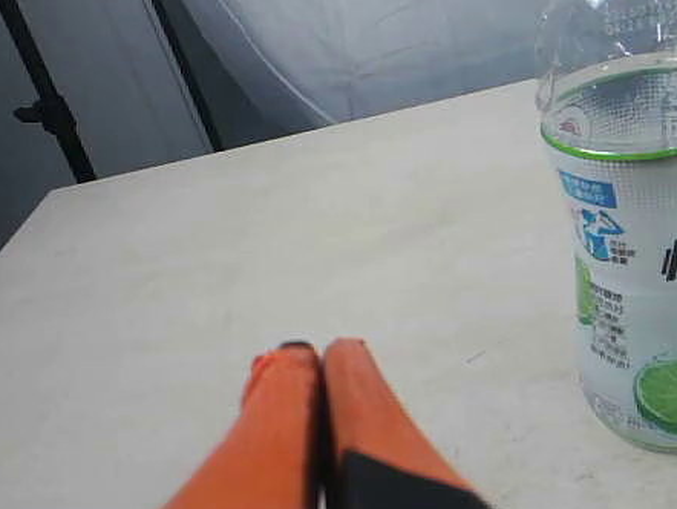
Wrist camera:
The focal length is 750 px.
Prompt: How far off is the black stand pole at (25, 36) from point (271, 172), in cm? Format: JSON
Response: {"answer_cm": 36.0}

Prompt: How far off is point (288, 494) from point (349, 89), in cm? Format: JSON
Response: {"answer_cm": 78.9}

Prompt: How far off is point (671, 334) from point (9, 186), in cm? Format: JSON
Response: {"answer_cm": 114.7}

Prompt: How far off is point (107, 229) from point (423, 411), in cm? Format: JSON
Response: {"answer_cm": 38.5}

